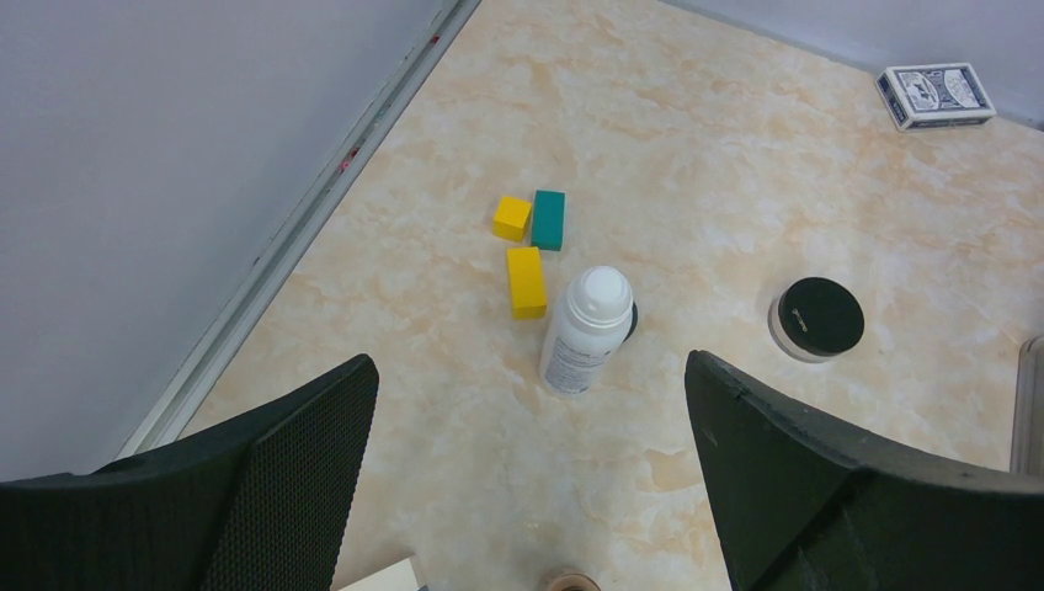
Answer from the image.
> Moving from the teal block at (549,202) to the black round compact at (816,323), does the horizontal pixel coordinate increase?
Yes
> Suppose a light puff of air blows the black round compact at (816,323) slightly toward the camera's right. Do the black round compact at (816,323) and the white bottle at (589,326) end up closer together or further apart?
Further apart
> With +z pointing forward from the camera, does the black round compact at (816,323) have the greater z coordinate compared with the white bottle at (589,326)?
Yes
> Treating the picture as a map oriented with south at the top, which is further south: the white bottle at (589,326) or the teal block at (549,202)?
The teal block
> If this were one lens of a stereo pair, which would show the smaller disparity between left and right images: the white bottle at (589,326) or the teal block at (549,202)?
The teal block
